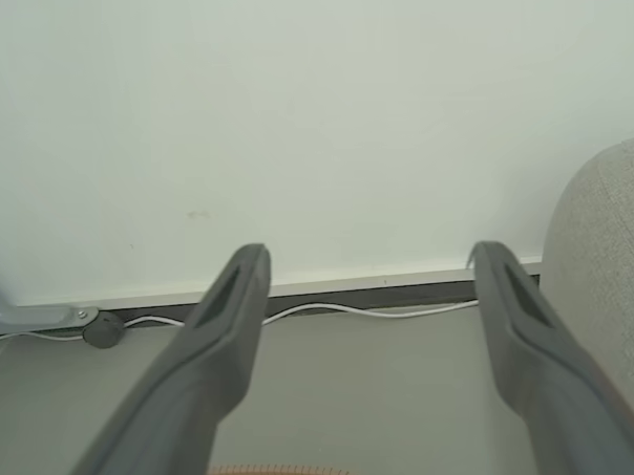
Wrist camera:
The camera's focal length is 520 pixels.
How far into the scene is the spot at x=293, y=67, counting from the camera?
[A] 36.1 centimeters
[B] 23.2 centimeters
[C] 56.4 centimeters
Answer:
[C]
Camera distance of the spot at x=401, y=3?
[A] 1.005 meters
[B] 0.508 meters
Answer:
[B]
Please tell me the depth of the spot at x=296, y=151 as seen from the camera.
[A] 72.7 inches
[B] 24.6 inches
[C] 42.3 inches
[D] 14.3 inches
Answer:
[B]
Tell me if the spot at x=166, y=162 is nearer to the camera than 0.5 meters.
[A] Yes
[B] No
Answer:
[B]
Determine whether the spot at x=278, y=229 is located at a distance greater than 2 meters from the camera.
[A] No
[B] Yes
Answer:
[A]
